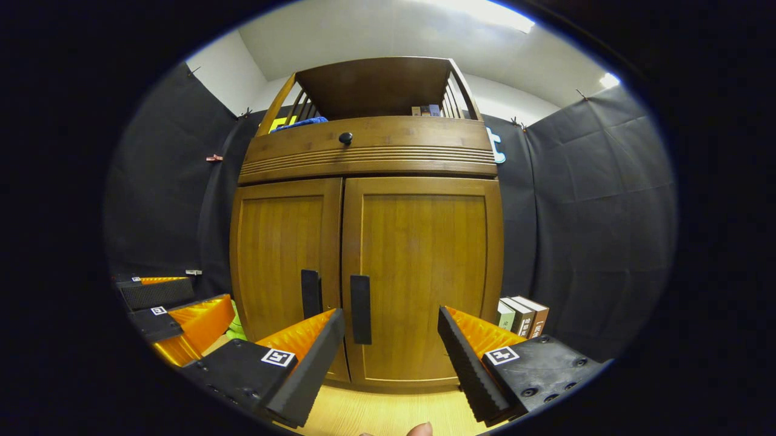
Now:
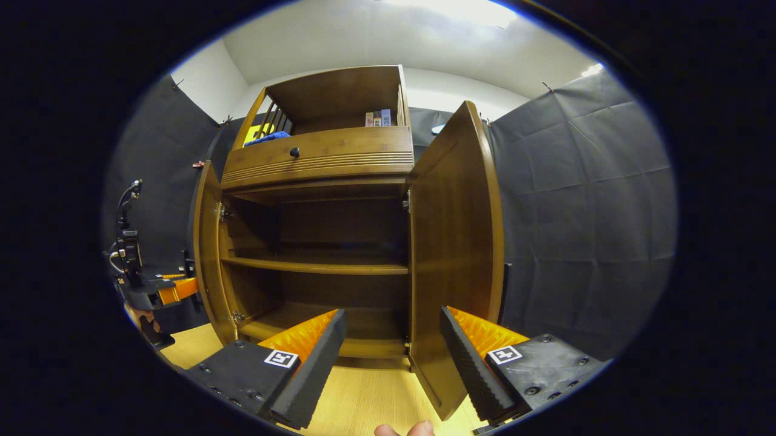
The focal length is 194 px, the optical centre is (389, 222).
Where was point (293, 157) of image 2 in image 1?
[343, 144]
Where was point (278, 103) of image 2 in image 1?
[308, 93]
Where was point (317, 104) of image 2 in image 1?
[353, 95]
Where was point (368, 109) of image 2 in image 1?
[414, 104]
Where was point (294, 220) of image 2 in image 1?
hidden
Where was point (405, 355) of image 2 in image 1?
hidden
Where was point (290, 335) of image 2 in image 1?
on the gripper
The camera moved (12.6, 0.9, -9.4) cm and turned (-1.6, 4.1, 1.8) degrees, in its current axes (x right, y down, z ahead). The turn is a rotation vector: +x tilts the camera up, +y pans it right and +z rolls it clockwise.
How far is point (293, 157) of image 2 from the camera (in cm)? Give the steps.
Match in image 1: (343, 144)
Lens distortion: too large to triangulate
Estimated depth ≈ 43.8 cm
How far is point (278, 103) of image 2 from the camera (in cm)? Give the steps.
Match in image 1: (308, 93)
Lens distortion: too large to triangulate
Estimated depth ≈ 65.4 cm
